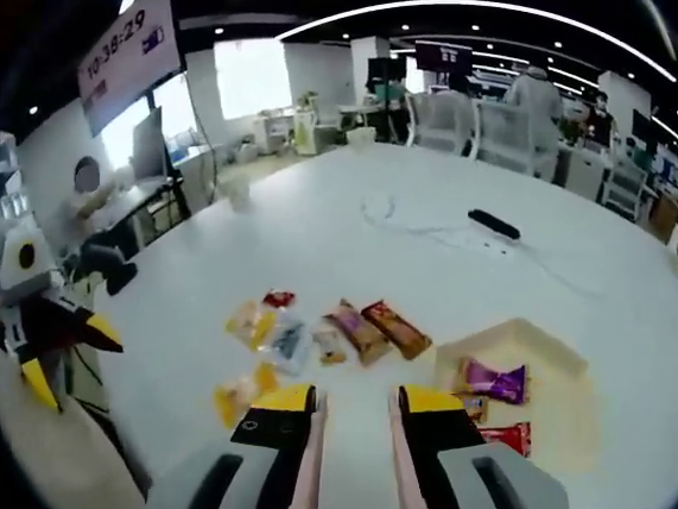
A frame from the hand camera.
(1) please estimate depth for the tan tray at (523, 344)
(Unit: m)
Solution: 0.215
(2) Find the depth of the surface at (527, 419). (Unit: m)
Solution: 0.152
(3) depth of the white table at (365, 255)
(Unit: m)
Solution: 0.396
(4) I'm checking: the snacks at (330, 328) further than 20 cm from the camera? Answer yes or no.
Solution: yes
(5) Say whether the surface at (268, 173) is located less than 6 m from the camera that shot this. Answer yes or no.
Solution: yes
